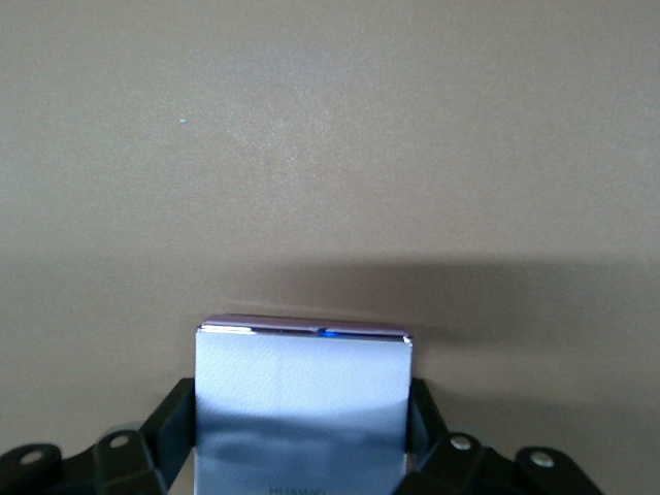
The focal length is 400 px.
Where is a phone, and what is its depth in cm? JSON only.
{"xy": [301, 399], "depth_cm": 13.2}
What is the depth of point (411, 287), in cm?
14.5
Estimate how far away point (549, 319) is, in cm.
14.2
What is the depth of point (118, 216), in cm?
15.2
